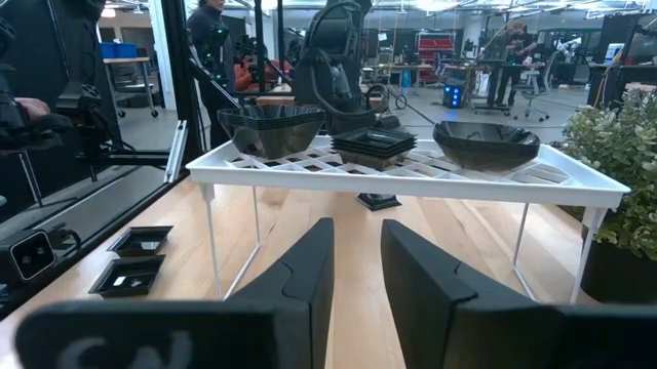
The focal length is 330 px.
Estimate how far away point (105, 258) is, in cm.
41.8
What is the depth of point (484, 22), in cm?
371.0
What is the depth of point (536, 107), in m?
3.77
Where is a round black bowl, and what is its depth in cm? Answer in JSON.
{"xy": [485, 147], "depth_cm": 28.5}
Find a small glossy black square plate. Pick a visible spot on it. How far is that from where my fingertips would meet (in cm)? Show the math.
Where the fingertips would meet: pixel (361, 242), depth ~ 10.9 cm
Small glossy black square plate: pixel (140, 242), depth ~ 43.5 cm
Ahead = object depth - fingertip depth = 43.5 - 10.9 = 32.6 cm
Right of the fingertips ~ -25.9 cm
Down from the fingertips ~ 5.6 cm
Straight-line distance = sqrt(ahead**2 + right**2 + down**2) = sqrt(32.6**2 + (-25.9)**2 + 5.6**2) = 42.0 cm
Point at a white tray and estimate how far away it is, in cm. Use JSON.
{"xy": [552, 179], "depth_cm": 28.3}
